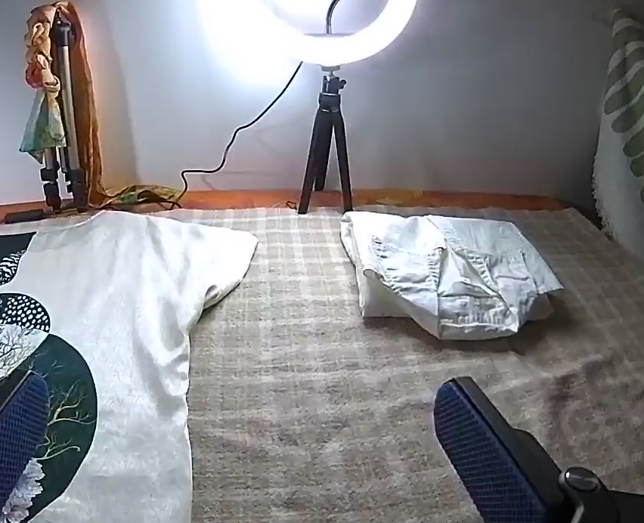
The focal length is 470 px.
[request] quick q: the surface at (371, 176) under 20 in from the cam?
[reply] No.
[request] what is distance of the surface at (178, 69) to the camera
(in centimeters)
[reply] 63.3 cm.
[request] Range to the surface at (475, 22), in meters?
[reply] 0.657 m.
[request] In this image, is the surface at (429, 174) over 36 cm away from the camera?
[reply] Yes.
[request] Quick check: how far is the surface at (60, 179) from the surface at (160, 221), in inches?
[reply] 7.9 in.
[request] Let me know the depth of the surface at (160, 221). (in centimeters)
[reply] 63.2 cm.
